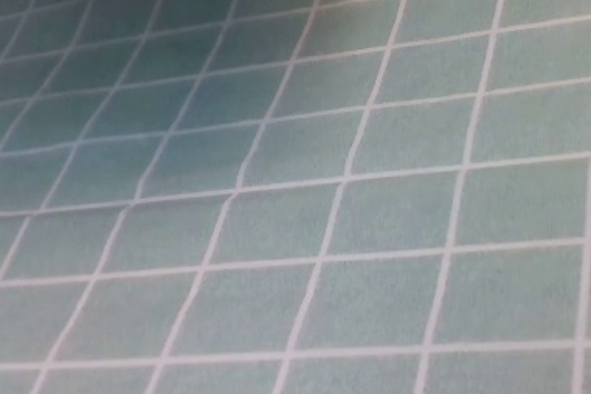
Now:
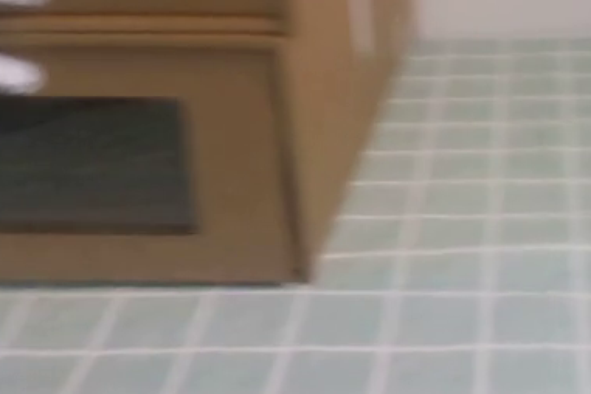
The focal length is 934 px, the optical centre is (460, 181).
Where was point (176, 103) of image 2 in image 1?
out of view
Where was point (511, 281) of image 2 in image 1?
out of view
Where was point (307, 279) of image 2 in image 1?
out of view
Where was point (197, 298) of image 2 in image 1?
out of view
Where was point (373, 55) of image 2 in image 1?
out of view
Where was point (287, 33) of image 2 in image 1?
out of view
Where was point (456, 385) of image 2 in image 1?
out of view
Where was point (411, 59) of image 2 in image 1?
out of view
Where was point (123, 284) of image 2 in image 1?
out of view
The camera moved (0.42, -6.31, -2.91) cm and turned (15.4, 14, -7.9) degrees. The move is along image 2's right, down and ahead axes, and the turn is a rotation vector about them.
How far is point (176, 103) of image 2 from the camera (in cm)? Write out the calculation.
Match in image 1: out of view, so can't triangulate
Estimated depth ≈ 44.8 cm
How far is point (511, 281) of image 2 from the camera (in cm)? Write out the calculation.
Match in image 1: out of view, so can't triangulate
Estimated depth ≈ 49.1 cm
